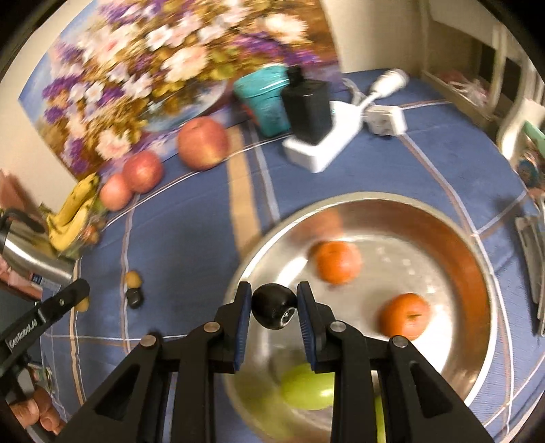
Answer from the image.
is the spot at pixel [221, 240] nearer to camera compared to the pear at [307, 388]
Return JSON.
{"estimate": false}

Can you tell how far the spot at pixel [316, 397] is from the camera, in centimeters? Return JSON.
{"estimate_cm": 10.8}

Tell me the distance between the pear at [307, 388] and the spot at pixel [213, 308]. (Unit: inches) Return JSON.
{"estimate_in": 4.7}

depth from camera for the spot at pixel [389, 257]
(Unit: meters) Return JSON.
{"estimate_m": 0.165}

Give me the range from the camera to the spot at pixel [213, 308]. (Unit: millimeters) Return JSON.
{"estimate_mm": 192}

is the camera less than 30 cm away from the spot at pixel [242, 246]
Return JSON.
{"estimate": true}

